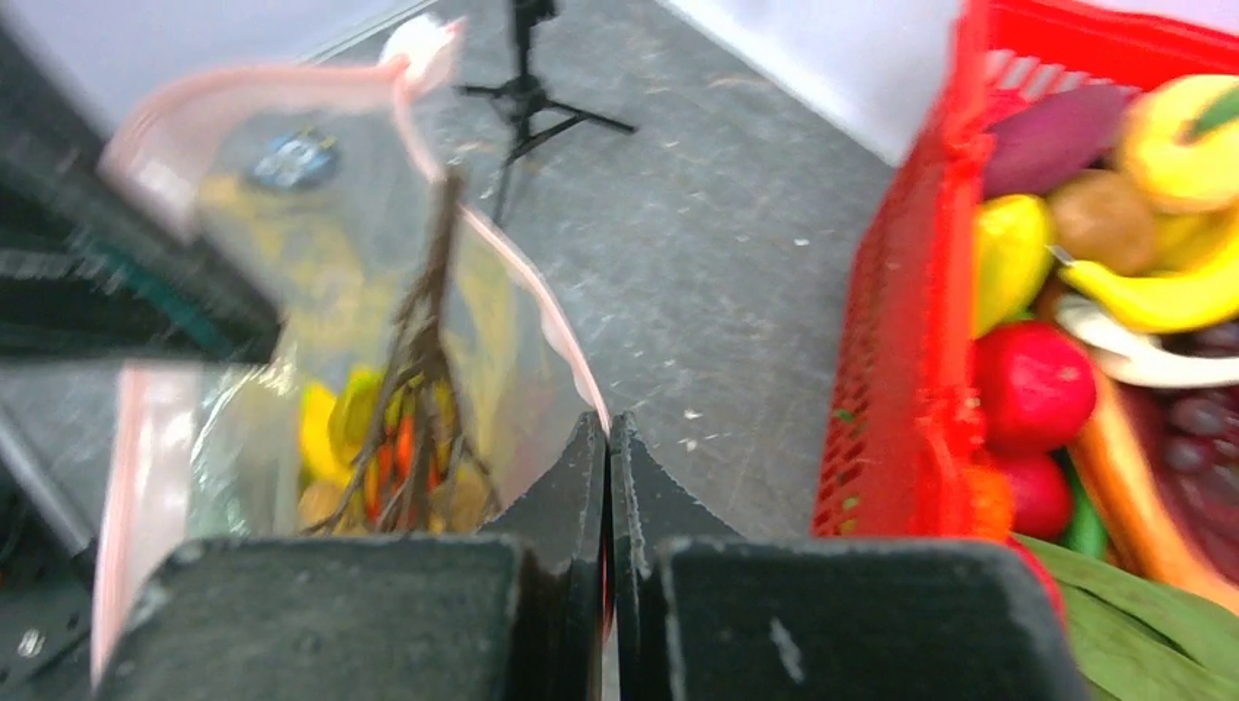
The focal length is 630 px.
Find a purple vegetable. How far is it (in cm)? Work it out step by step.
Position in the image: (1051, 138)
Edges: (1032, 105), (1071, 176)
Apparent span = √((1071 − 1032)² + (176 − 105)²) = 81 px
Actual span ≈ 4.4 cm
Distance from the camera = focal length × actual span / apparent span = 630 × 4.4 / 81 = 34.2 cm
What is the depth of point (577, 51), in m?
0.65
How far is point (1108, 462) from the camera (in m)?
0.35
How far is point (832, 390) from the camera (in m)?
0.51
